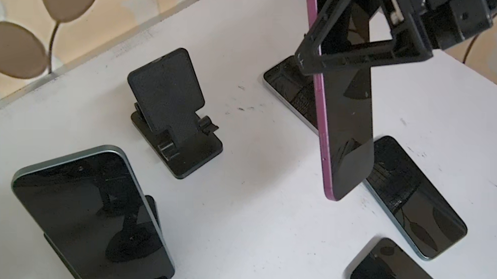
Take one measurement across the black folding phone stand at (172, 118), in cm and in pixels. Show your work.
Physical size ~ 12.6 cm
Opposite edges: (150, 62), (193, 171)
Size in pixels = sqrt((193 - 150)**2 + (171 - 62)**2) = 117 px
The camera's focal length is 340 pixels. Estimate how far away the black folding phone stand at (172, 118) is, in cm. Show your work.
Depth = focal length * physical size / size in pixels = 340 * 12.6 / 117 = 36.6 cm
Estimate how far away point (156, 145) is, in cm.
41.6
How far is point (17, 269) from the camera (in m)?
0.341
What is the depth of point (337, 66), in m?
0.203
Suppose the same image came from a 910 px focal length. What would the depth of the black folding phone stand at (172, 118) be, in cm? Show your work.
Depth = focal length * physical size / size in pixels = 910 * 12.6 / 117 = 98.0 cm
